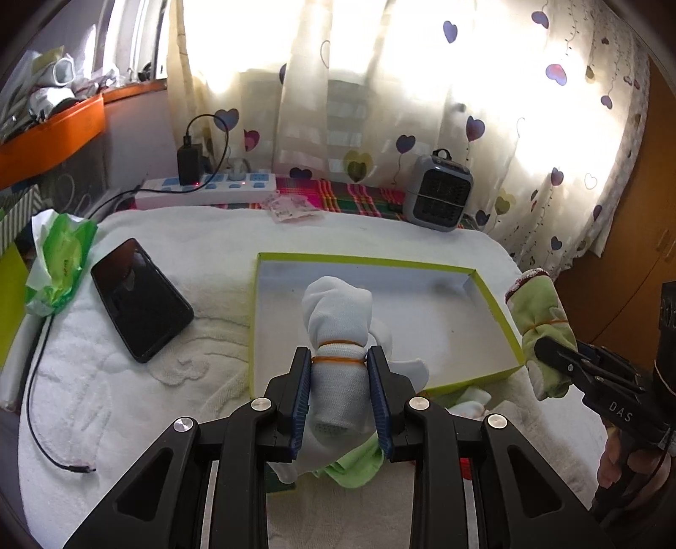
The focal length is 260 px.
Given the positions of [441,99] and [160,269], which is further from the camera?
[441,99]

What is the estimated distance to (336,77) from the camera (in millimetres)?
358

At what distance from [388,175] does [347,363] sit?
1.639ft

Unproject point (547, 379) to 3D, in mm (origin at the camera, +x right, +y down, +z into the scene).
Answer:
(159, 70, 140)

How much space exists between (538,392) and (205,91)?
0.57m

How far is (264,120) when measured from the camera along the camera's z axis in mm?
394

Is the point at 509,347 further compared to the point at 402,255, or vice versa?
the point at 402,255

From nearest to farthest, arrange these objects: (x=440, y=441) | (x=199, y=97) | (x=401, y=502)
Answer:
(x=440, y=441) → (x=401, y=502) → (x=199, y=97)

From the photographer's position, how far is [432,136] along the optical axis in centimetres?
43.9

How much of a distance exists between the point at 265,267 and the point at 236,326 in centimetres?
6.7

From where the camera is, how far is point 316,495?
0.467 ft

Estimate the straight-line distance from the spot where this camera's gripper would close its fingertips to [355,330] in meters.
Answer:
0.02

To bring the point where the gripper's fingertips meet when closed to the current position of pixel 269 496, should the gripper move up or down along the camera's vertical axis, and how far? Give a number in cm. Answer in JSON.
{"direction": "down", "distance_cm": 11.2}

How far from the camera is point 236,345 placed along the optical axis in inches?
8.49

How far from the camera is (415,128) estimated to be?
424 mm

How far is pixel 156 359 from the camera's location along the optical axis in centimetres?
18.2

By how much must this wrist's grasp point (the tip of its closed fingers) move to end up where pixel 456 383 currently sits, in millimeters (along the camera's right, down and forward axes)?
(99, 46, 60)

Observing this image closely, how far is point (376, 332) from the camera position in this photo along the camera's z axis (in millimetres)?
130

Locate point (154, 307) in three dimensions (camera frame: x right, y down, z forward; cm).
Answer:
(-17.3, 1.9, 20.2)

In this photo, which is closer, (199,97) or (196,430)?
(196,430)

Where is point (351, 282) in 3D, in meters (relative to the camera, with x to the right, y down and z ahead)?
(0.015, -0.005, 0.288)

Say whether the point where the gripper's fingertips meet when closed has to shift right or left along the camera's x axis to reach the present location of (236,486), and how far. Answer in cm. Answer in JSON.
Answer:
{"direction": "left", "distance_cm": 2.2}

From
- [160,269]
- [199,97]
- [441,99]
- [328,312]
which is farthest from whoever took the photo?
[441,99]

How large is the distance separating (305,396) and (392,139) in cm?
49.9

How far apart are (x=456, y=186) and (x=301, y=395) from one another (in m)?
0.43

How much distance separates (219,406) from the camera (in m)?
0.17

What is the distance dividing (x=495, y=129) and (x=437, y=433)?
62.7 centimetres
